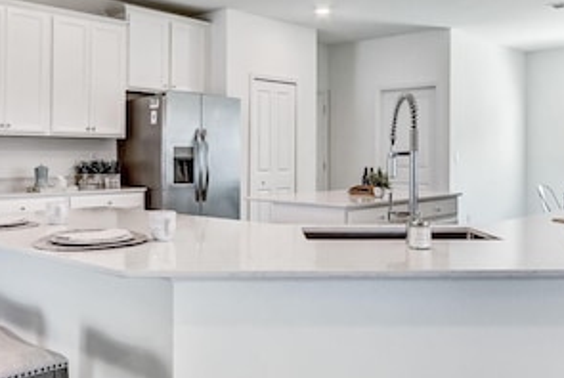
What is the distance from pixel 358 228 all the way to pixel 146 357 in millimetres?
1060

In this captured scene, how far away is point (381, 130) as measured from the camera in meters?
7.79

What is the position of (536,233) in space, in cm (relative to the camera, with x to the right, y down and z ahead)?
(97, 17, 240)

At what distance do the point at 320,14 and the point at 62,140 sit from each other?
286 cm

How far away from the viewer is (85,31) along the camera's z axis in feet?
16.8

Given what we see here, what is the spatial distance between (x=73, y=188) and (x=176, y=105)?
1107 millimetres

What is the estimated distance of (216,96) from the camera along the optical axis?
585 cm

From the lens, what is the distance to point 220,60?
6157 millimetres

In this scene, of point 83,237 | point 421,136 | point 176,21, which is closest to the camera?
point 83,237

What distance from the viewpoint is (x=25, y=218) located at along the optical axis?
2.71 metres

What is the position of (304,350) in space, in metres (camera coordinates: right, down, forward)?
(0.07, 0.46, 1.83)

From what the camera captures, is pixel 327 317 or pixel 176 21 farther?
pixel 176 21

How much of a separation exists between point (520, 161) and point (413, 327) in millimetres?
7295

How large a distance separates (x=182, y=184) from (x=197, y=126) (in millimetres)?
537

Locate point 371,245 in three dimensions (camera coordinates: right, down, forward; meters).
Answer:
(0.30, 0.19, 2.09)

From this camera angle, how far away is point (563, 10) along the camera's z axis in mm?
6084

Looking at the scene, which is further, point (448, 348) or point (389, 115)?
point (389, 115)

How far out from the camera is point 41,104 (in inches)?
191

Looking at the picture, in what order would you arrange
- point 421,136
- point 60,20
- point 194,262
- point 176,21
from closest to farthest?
point 194,262 → point 60,20 → point 176,21 → point 421,136

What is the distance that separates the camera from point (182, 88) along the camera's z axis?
235 inches

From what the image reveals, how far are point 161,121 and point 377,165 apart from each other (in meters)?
3.46

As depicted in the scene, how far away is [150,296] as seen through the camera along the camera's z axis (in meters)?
1.88
